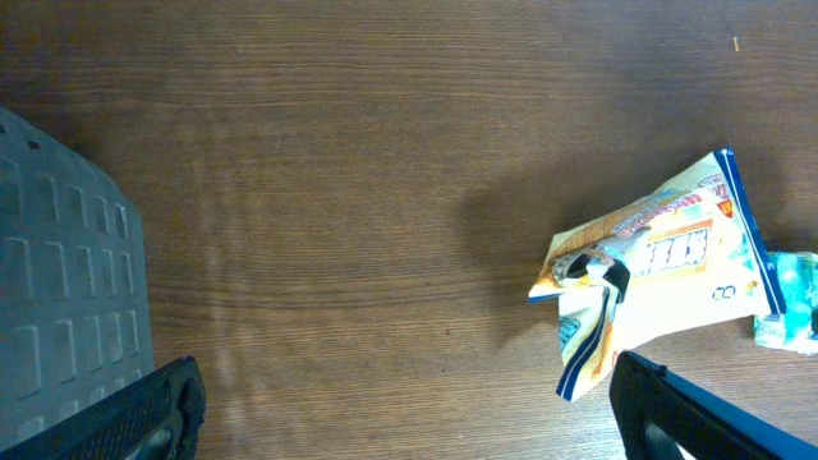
(1) Q: how far are the fingertips from the grey basket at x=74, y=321?
[A] 0.41 m
[B] 0.21 m
[C] 0.11 m
[D] 0.80 m
Solution: B
(2) distance gripper fingertips→the packet at x=785, y=331?
[A] 0.24 m
[B] 0.38 m
Solution: B
(3) How far forward of the tool tip is the snack bag at x=660, y=270, along the tool axis?
[A] 1.17 m
[B] 0.34 m
[C] 0.18 m
[D] 0.63 m
Solution: C
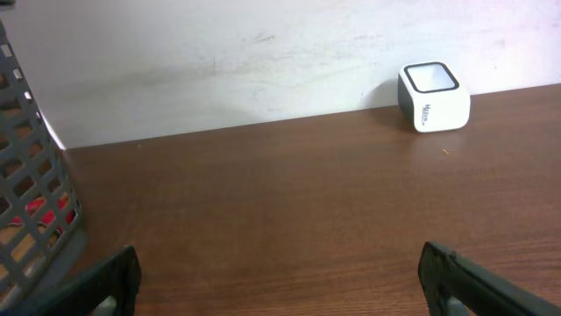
(4) Q: how far are the fingertips from the grey basket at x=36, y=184?
[A] 0.47 m
[B] 0.32 m
[C] 0.68 m
[D] 0.22 m
Solution: B
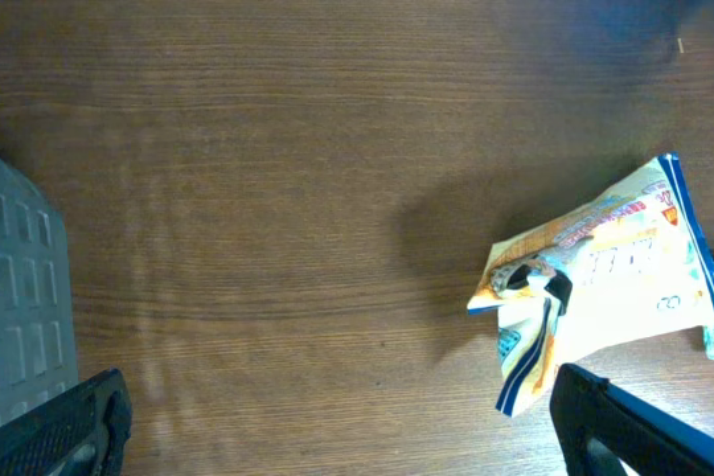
(5) Q: how far are the fingertips from the snack bag at x=602, y=279?
[A] 0.27 m
[B] 0.95 m
[C] 0.51 m
Solution: A
